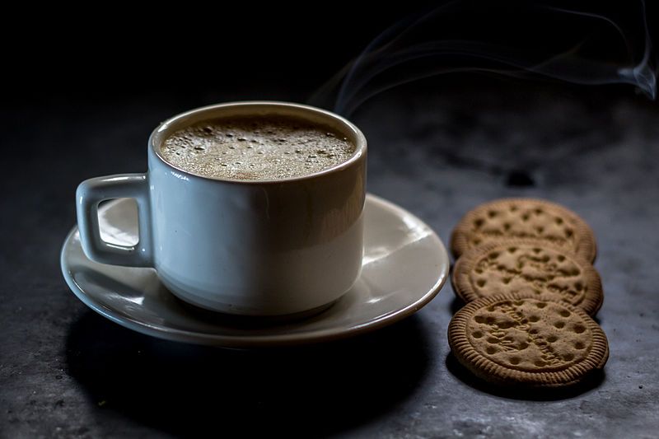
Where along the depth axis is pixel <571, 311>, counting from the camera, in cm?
50.1
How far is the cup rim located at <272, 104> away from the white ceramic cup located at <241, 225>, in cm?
8.0
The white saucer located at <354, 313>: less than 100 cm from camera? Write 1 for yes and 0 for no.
1
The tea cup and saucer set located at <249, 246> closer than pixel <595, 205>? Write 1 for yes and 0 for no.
1
